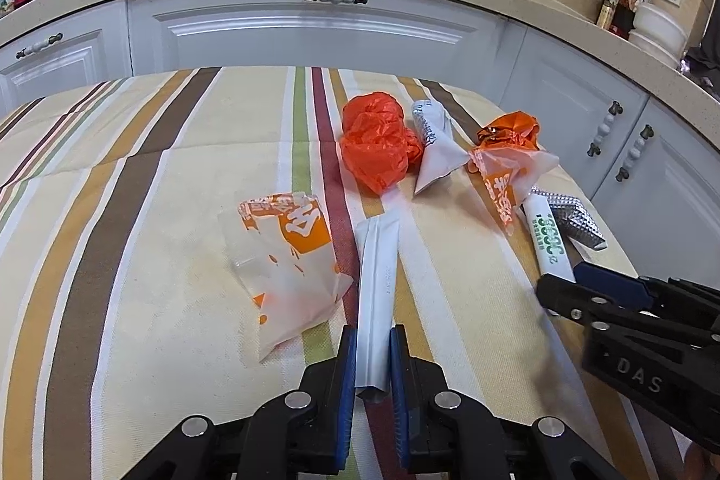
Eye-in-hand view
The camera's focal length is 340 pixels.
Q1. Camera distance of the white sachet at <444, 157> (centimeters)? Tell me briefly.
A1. The depth of the white sachet at <444, 157> is 20.0 centimeters.

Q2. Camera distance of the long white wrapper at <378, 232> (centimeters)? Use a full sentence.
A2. The depth of the long white wrapper at <378, 232> is 15.7 centimeters.

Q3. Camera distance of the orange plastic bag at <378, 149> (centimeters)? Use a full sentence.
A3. The depth of the orange plastic bag at <378, 149> is 18.2 centimeters.

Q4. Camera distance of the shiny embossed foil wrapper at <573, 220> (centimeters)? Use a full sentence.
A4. The depth of the shiny embossed foil wrapper at <573, 220> is 19.7 centimeters.

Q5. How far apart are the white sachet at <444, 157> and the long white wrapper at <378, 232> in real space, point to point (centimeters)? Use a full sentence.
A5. The Euclidean distance from the white sachet at <444, 157> to the long white wrapper at <378, 232> measures 7.9 centimeters.

